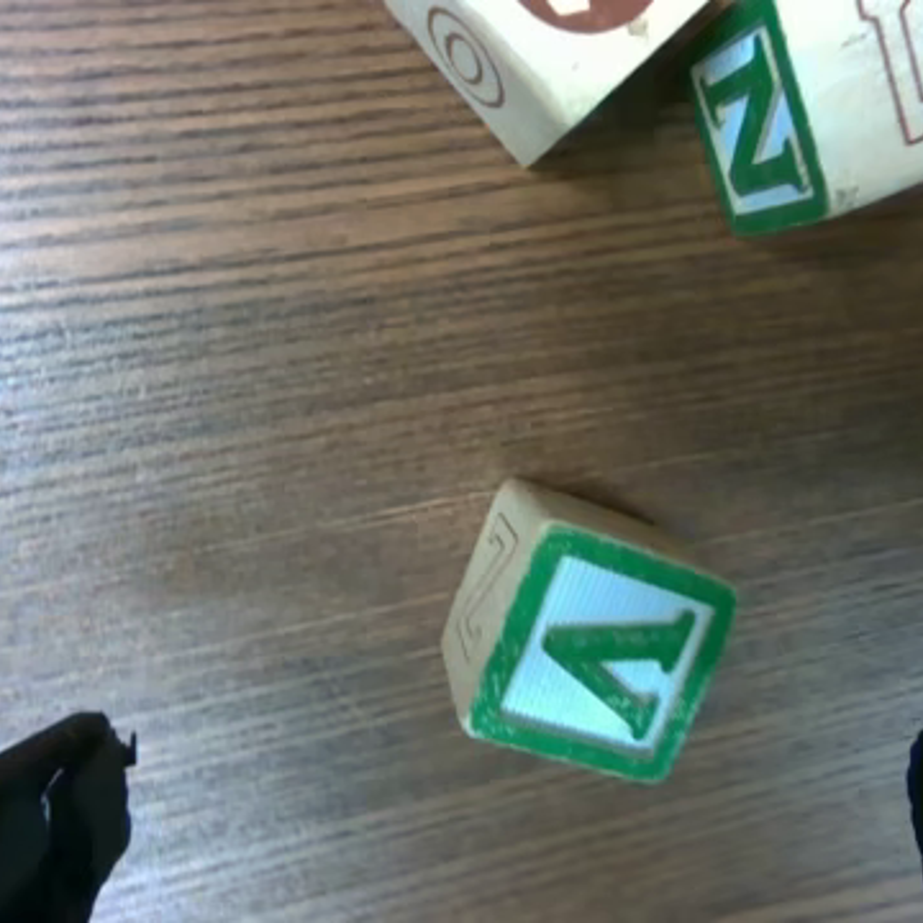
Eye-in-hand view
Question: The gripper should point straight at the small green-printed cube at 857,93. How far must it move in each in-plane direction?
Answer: right 4.1 centimetres, then up 6.8 centimetres

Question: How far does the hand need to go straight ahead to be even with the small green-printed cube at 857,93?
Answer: 4.1 centimetres

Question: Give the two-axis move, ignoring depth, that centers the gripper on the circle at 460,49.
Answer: left 0.8 centimetres, then up 7.3 centimetres

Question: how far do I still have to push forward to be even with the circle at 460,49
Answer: 4.7 centimetres

